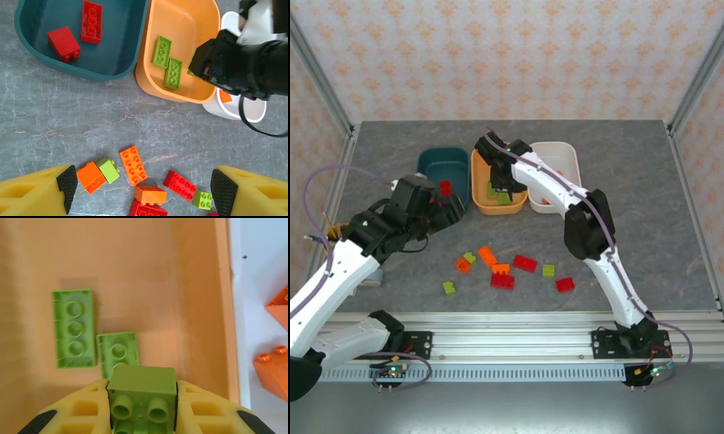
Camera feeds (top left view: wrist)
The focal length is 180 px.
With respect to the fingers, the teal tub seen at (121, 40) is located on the left.
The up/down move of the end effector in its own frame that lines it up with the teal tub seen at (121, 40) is 4 centimetres up.
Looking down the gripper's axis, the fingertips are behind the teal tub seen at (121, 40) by 29 centimetres.
